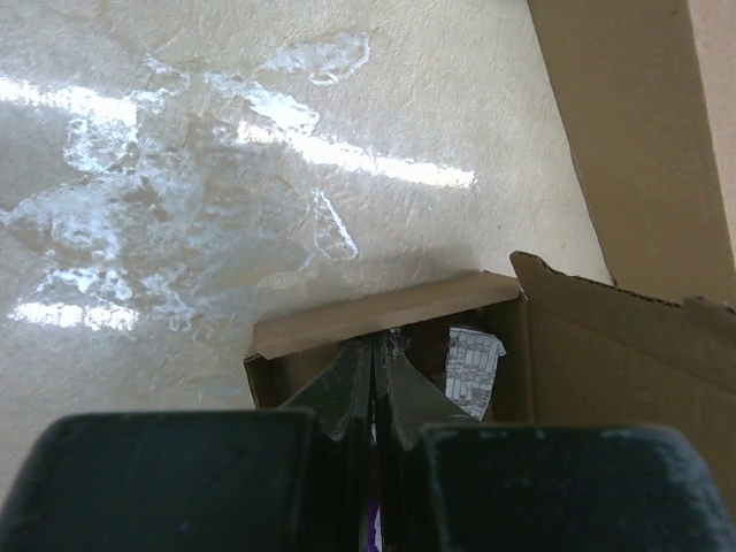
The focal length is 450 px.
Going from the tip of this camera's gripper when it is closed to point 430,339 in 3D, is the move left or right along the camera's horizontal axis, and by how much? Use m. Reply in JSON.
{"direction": "right", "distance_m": 0.020}

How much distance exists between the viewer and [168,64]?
125 mm

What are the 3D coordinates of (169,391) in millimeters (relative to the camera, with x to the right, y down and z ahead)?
(-67, 35, 144)

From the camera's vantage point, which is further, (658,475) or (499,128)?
(499,128)

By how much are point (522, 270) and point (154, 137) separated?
0.113 metres

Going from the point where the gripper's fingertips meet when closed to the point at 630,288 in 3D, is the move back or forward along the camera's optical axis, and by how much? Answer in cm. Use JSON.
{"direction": "forward", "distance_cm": 2.2}

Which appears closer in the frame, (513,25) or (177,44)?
(177,44)

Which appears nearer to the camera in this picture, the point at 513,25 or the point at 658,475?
the point at 658,475

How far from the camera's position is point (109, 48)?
0.121 meters

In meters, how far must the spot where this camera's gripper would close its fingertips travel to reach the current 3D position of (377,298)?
0.013

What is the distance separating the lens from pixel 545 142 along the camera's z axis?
160 mm

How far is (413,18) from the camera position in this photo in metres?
0.139

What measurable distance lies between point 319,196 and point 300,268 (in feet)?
0.079

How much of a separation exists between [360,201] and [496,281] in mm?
51

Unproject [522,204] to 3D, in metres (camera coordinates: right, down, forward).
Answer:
(0.052, -0.028, 0.163)

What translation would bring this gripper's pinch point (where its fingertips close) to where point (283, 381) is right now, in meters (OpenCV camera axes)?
(-0.030, 0.015, 0.004)

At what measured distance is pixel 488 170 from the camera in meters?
0.157

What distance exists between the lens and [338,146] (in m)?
0.142

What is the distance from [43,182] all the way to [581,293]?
0.145 metres

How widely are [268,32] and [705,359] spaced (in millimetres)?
134

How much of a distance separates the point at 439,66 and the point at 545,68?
3.9cm

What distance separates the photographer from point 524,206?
16.3 cm

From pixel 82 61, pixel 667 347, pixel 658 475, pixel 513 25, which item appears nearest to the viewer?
pixel 658 475

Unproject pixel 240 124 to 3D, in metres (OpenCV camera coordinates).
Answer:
(-0.040, -0.047, 0.133)

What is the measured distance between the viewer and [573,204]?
168 mm

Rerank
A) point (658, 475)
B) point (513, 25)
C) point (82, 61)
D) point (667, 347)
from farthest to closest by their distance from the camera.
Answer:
point (513, 25) → point (82, 61) → point (667, 347) → point (658, 475)

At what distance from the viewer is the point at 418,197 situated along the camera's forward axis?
0.152 meters
